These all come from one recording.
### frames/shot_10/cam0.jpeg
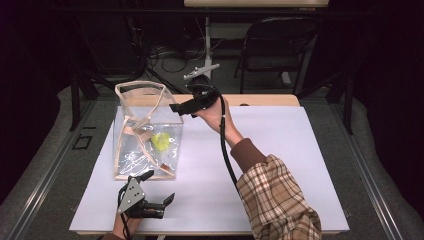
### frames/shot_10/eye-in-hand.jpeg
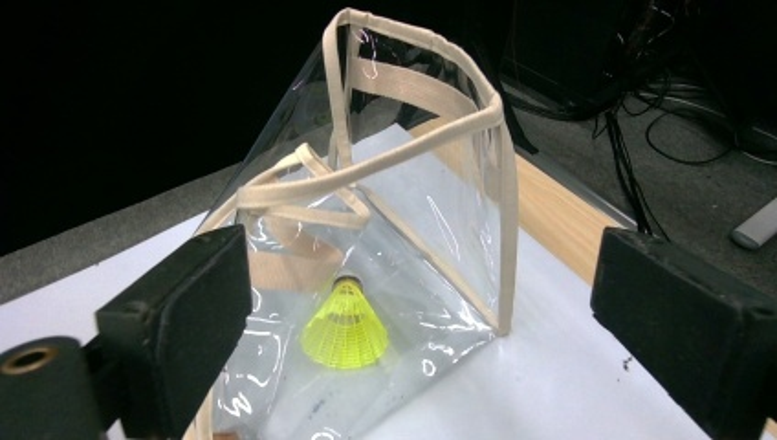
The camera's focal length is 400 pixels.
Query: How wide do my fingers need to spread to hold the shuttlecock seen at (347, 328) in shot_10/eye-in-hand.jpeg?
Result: 63 mm
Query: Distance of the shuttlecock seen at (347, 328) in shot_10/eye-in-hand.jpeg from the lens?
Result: 303 mm
